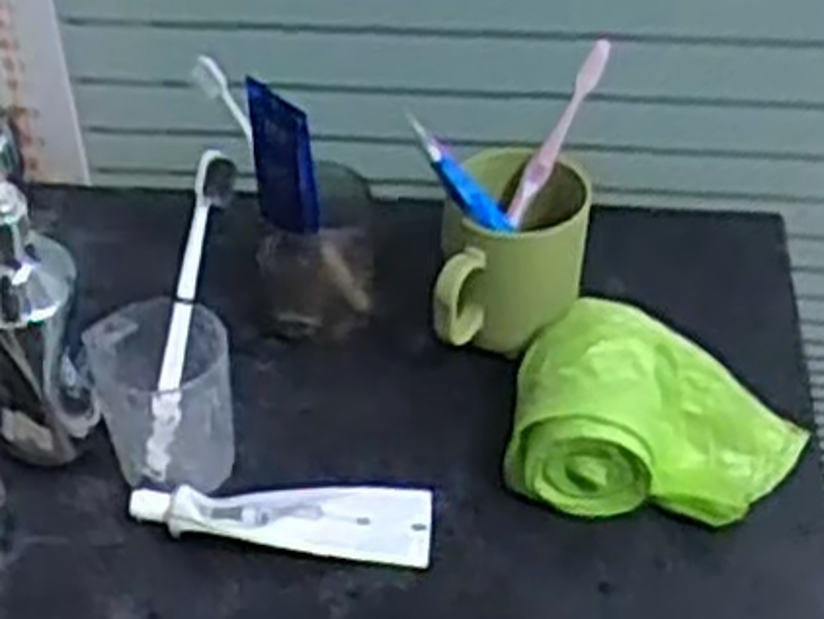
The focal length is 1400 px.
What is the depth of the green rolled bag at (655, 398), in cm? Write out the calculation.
Edge pixels: (508, 441), (810, 441)
True size ≈ 16.4 cm
Apparent size = 810 - 508 = 302 px
Distance = focal length · true size / apparent size = 1400 · 16.4 / 302 = 76.0 cm
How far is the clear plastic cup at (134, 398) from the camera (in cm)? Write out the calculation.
Edge pixels: (161, 296), (161, 488)
True size ≈ 10.6 cm
Apparent size = 488 - 296 = 192 px
Distance = focal length · true size / apparent size = 1400 · 10.6 / 192 = 77.3 cm
